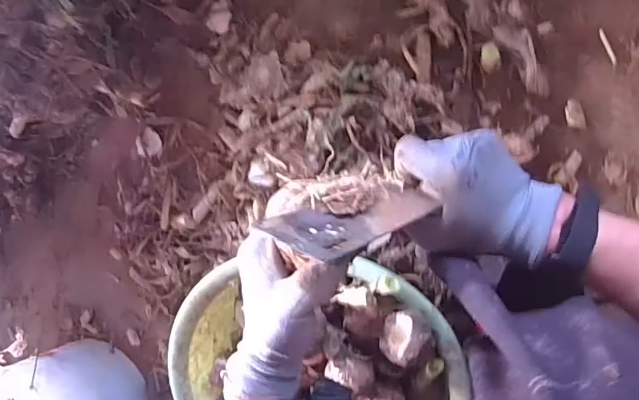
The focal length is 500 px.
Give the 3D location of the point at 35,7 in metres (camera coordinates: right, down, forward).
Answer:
(-0.320, -0.214, 0.463)

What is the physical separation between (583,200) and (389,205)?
0.146 m

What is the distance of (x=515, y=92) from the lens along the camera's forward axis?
529mm

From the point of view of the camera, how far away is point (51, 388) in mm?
575

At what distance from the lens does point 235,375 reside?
332mm

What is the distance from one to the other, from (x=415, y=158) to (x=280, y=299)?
0.414 feet

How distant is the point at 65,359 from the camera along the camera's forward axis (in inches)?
26.07

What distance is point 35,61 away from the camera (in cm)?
52.1

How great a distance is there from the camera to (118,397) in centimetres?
66.9

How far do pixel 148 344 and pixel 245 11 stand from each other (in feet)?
1.690

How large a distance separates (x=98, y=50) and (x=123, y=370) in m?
0.485

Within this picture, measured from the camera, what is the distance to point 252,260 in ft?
1.081

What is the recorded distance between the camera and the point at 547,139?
52.6cm

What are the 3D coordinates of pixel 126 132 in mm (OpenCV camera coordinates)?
(-282, -96, 683)

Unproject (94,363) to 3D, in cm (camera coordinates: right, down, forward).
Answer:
(-34.2, 25.9, 68.1)

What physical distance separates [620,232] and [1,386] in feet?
2.326

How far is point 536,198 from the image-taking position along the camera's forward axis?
327 mm
